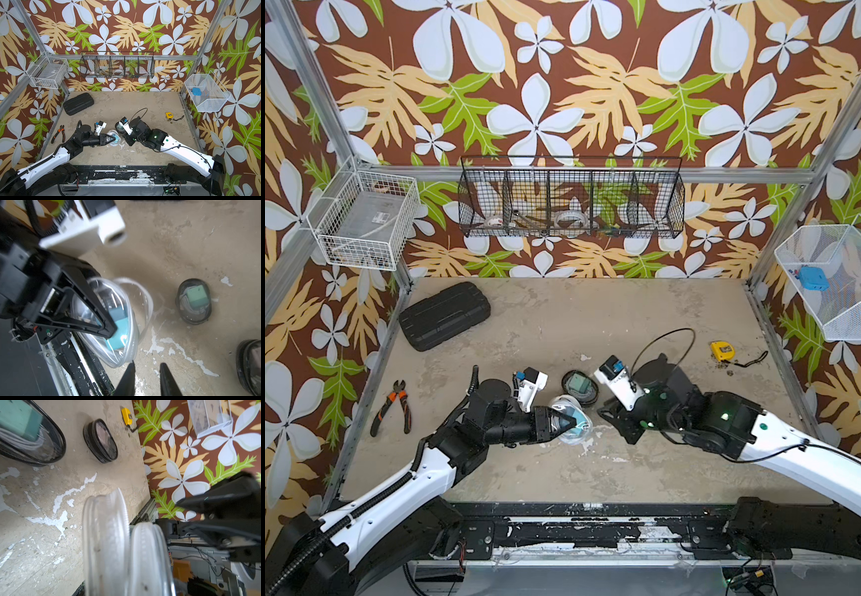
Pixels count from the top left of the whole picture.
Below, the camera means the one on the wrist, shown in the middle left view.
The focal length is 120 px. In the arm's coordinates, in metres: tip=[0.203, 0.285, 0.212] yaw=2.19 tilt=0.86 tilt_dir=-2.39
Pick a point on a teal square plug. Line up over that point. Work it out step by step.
Teal square plug: at (119, 336)
Spot straight below the gripper: (159, 359)
Offset right in the picture ≈ -0.039 m
Offset up in the picture ≈ 0.029 m
Picture right, in the arm's axes = (cos(yaw), sin(yaw)) = (cos(2.19), sin(2.19)) = (-0.580, 0.814)
Picture up, in the arm's axes = (-sin(yaw), cos(yaw)) = (-0.814, -0.580)
Move = offset right × picture right + offset up × picture up = -0.039 × (-0.580, 0.814) + 0.029 × (-0.814, -0.580) = (-0.001, -0.049) m
Goal = tip + move = (0.203, 0.285) + (-0.001, -0.049) = (0.202, 0.236) m
Distance to move = √((-0.001)² + (-0.049)²) = 0.049 m
Lined up to begin with (within 0.02 m)? 0.049 ≥ 0.02, so no
